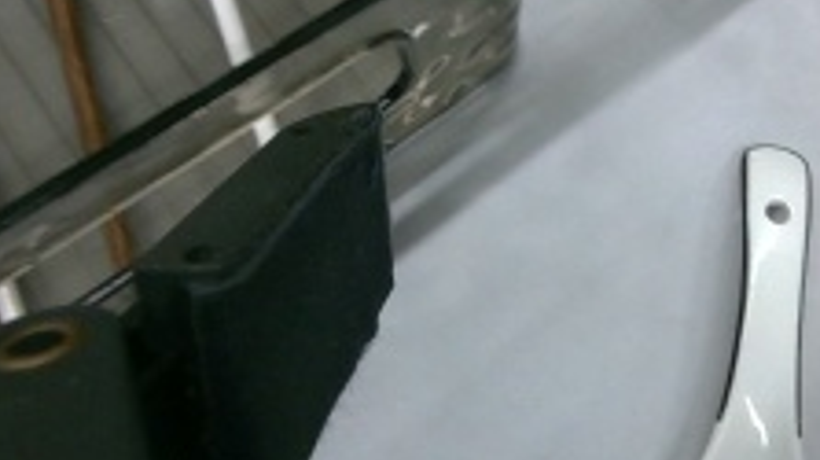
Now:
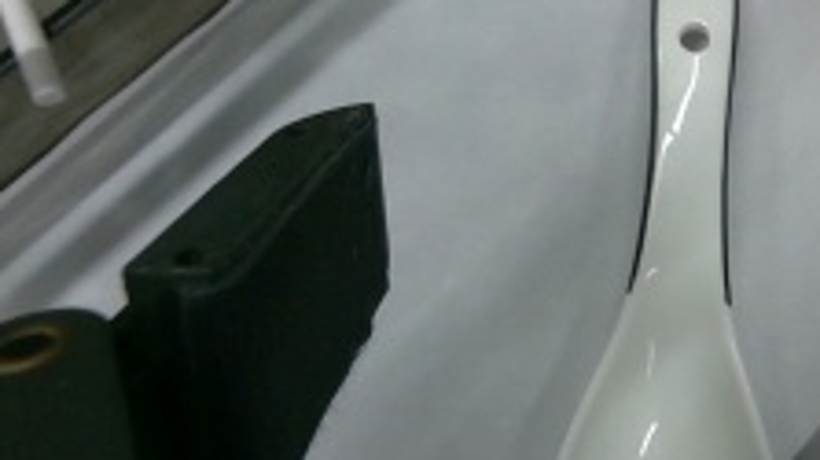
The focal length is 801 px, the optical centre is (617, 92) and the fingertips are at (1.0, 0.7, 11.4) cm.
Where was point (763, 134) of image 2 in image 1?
out of view
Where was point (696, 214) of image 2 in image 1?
[776, 355]
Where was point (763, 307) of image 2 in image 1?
out of view
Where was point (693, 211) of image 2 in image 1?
[774, 352]
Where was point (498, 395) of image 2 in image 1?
out of view
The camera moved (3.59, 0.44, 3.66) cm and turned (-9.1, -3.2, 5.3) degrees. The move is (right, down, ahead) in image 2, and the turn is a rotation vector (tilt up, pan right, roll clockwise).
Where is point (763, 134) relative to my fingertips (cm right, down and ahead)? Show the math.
Match in image 1: out of view, so can't triangulate
Estimated depth: about 16.4 cm
Right of the camera = (x - centre x) * depth / focal length = (763 - 617) * 16.4 / 801 = 3.0 cm
Down from the camera = (y - centre y) * depth / focal length = (134 - 92) * 16.4 / 801 = 0.9 cm
Offset = (right, down, depth) - fingertips = (3.0, 0.9, 16.4) - (1.0, 0.7, 11.4) = (2.0, 0.2, 5.0) cm
Is that point where the fingertips would close? no
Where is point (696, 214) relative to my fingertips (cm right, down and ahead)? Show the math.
Match in image 1: (776, 355)
Lens distortion: small
With the camera's turn undone = (776, 355) rotated by (9.1, 3.2, -5.3) degrees = (834, 205)
Shift in x = 834 - 696 = 138 px
Pixels from centre = 834 - 617 = 217 px
Depth = (focal length * move right - pixels from centre * move ahead) / shift = (801 * 3.59 - 217 * 3.66) / 138 = (2875.59 - 794.22) / 138 = 2081.37 / 138 = 15.1 cm
Right of the camera = (x - centre x) * depth / focal length = (696 - 617) * 15.1 / 801 = 1.5 cm
Down from the camera = (y - centre y) * depth / focal length = (214 - 92) * 15.1 / 801 = 2.3 cm
Offset = (right, down, depth) - fingertips = (1.5, 2.3, 15.1) - (1.0, 0.7, 11.4) = (0.5, 1.6, 3.7) cm
Is that point where the fingertips would close? no
